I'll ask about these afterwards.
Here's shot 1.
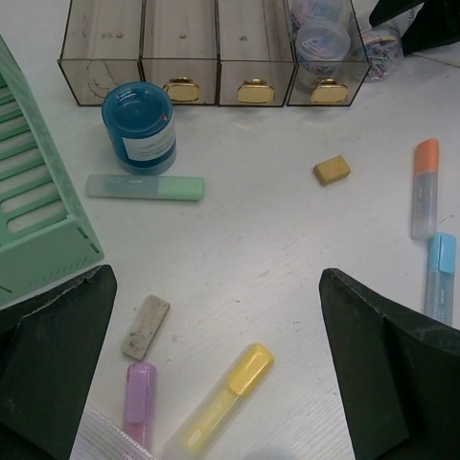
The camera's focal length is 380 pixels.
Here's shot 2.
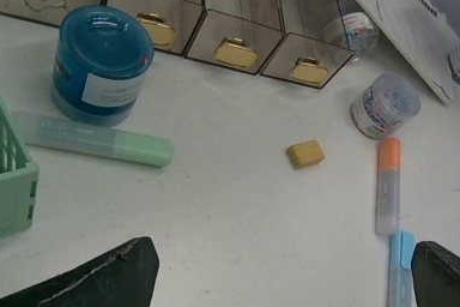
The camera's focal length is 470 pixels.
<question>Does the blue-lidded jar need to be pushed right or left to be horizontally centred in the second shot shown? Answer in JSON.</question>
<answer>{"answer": "right"}</answer>
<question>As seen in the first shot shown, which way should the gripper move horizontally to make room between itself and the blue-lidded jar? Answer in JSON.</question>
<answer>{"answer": "right"}</answer>
